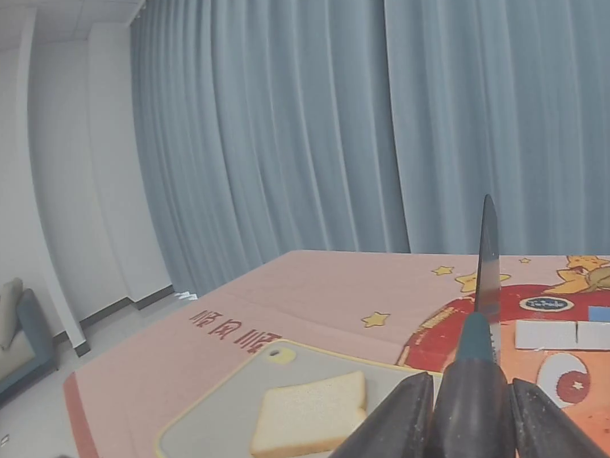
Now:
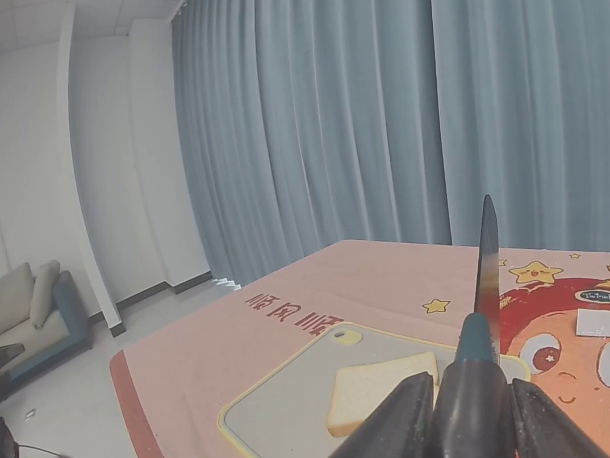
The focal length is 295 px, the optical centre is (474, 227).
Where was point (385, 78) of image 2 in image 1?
[339, 81]
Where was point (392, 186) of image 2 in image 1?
[348, 192]
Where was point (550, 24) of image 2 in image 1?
[504, 23]
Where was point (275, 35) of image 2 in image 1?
[230, 38]
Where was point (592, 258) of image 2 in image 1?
[542, 263]
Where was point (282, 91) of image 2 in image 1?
[237, 96]
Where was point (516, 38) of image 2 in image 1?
[470, 39]
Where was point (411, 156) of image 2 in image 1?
[366, 161]
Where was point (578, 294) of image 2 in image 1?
[523, 302]
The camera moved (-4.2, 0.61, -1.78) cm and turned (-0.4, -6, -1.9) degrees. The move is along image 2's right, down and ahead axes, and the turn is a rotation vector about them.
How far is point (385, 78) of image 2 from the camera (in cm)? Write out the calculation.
In image 1: (339, 81)
Lens distortion: too large to triangulate
Depth by eye ≈ 109.5 cm
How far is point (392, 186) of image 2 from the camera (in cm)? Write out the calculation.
In image 1: (348, 192)
Lens distortion: small
With the camera's turn undone = (348, 192) rotated by (0.4, 6, 1.9) degrees = (384, 188)
Shift in x = 384 - 392 = -8 px, too small to triangulate
Depth by eye ≈ 122.2 cm
